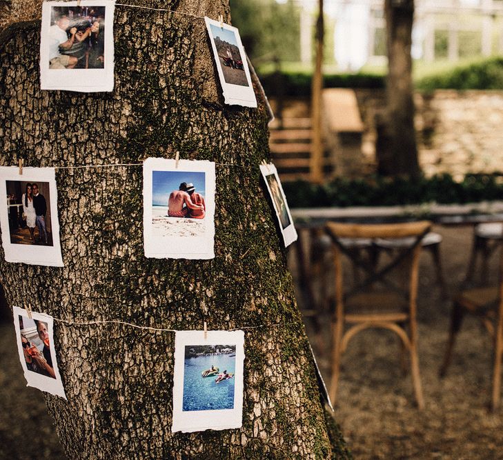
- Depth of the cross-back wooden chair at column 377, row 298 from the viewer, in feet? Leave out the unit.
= 13.0
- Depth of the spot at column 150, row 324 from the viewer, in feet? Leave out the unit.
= 7.2
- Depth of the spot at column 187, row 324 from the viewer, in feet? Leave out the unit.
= 7.3
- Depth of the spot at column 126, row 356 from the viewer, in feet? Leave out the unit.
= 7.2
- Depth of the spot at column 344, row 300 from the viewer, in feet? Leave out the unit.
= 12.9
